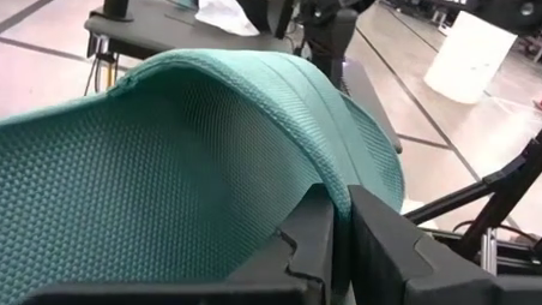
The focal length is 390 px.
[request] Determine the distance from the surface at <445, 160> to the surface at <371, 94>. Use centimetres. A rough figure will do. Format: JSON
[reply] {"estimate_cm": 213}
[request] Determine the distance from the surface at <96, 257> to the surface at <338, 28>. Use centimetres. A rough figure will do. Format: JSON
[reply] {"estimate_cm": 48}
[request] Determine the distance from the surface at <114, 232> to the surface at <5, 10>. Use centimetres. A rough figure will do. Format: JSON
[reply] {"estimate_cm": 351}
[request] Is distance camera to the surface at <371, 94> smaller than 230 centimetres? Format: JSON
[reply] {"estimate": true}
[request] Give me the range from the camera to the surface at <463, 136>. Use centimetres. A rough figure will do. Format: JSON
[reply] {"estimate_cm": 351}
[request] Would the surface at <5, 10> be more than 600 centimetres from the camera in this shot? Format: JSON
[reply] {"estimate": false}
